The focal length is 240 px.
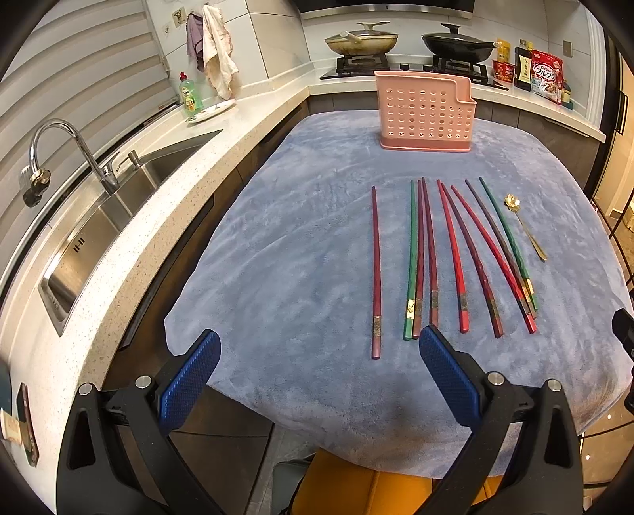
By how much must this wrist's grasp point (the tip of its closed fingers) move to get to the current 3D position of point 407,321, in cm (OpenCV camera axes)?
(8.2, 2.3, 7.7)

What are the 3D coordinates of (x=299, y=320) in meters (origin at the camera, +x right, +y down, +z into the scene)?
(-0.018, 0.062, 0.233)

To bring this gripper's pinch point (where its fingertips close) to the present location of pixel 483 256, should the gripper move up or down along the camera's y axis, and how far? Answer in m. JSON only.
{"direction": "up", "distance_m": 0.036}

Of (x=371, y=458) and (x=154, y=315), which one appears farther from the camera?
(x=154, y=315)

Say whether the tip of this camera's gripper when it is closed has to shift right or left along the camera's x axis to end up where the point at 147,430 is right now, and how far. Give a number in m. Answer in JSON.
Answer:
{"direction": "left", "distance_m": 0.047}

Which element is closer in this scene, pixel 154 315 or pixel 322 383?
pixel 322 383

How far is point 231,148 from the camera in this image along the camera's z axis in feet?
1.348

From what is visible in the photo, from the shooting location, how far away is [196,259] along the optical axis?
14.32 inches

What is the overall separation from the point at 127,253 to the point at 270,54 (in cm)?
88.4

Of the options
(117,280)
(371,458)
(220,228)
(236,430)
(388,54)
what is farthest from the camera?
(388,54)

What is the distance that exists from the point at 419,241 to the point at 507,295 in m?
0.122

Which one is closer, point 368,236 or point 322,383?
point 322,383

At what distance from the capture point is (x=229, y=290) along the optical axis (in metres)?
0.268

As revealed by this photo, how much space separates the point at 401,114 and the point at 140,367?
0.570 m

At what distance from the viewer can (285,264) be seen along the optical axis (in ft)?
0.912

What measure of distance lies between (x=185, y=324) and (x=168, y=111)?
101.3 cm

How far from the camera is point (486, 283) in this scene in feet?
0.687

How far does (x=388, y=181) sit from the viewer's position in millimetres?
343

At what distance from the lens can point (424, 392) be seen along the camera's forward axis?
167 millimetres

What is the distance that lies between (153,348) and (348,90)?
0.886 m

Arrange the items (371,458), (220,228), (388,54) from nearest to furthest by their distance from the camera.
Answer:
(371,458), (220,228), (388,54)

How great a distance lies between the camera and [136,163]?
1.947ft

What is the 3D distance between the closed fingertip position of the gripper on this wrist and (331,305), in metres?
0.108

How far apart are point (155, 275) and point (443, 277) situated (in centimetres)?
36.0

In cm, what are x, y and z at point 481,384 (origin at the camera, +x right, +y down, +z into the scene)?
(5.6, 4.4, 6.1)

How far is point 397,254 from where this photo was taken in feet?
0.855

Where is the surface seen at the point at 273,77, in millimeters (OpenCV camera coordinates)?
(-169, -679, 729)
